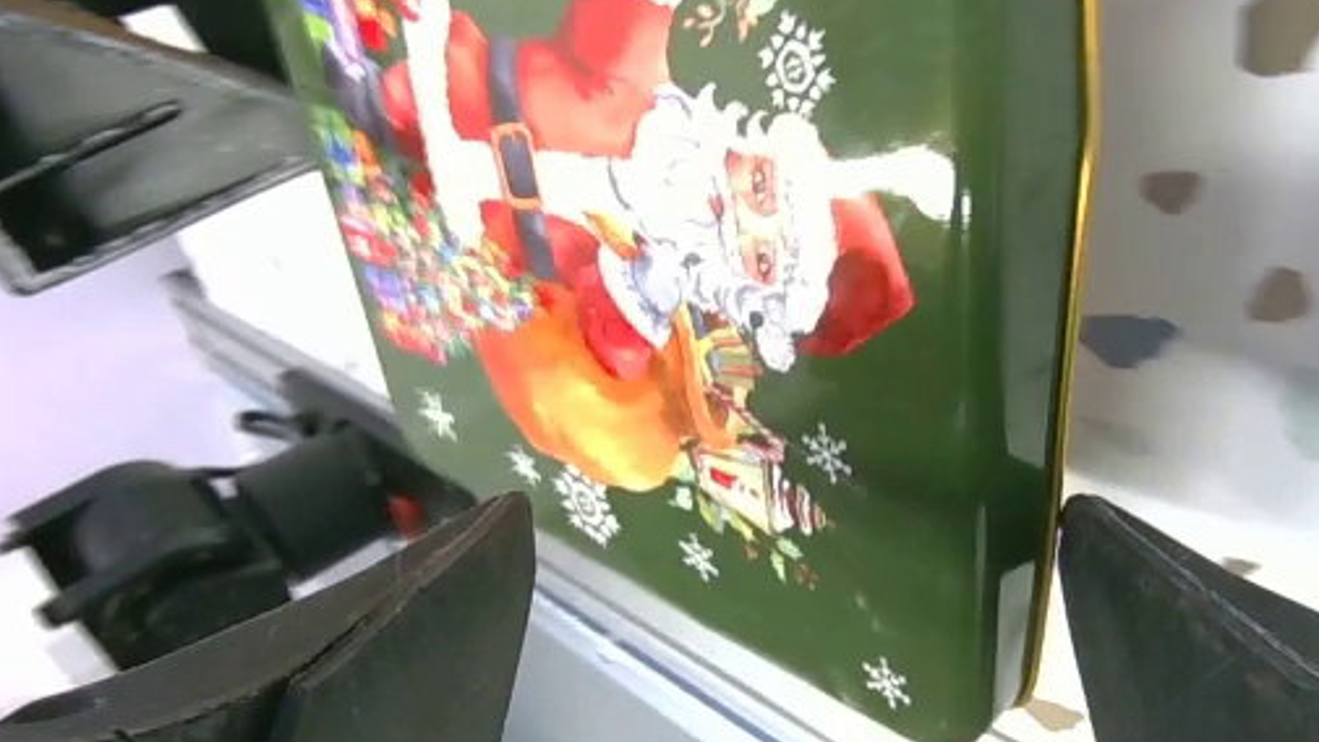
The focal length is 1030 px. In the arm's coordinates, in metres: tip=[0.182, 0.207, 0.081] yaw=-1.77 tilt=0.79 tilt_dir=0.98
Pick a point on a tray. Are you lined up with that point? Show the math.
Tray: at (688, 56)
Going straight down, the gripper lands at: (813, 507)
Gap right in the image ≈ -0.024 m
Gap up in the image ≈ 0.060 m
Image right, in the arm's axes = (cos(yaw), sin(yaw)) = (cos(-1.77), sin(-1.77)) = (-0.198, -0.980)
Image up, in the arm's axes = (-sin(yaw), cos(yaw)) = (0.980, -0.198)
Move = gap right * image right + gap up * image up = -0.024 * (-0.198, -0.980) + 0.060 * (0.980, -0.198) = (0.064, 0.012) m
New position = tip + move = (0.182, 0.207) + (0.064, 0.012) = (0.246, 0.219) m
Length of the move = sqrt(0.064^2 + 0.012^2) = 0.065 m
Lined up (within 0.02 m)? 0.065 >= 0.02, so no
